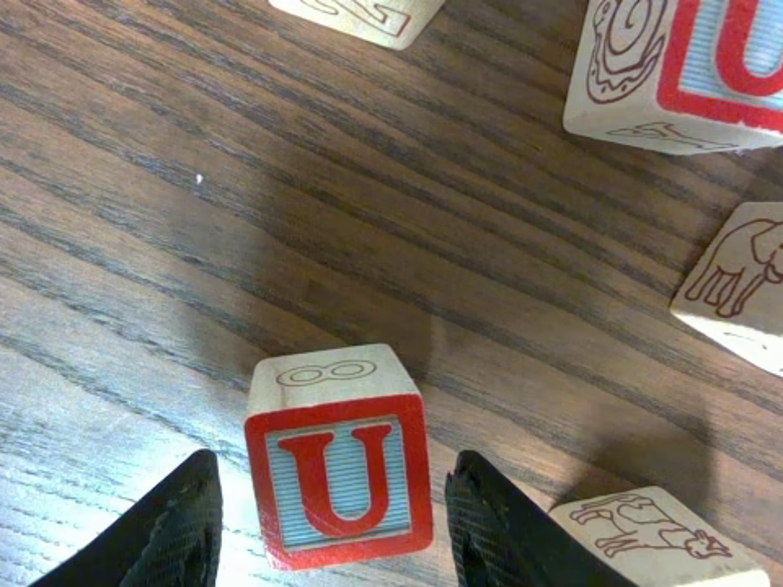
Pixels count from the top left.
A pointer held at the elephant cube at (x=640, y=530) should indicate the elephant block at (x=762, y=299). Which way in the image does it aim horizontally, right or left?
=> Right.
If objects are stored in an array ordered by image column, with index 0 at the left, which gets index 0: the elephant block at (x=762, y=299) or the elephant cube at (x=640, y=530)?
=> The elephant cube.
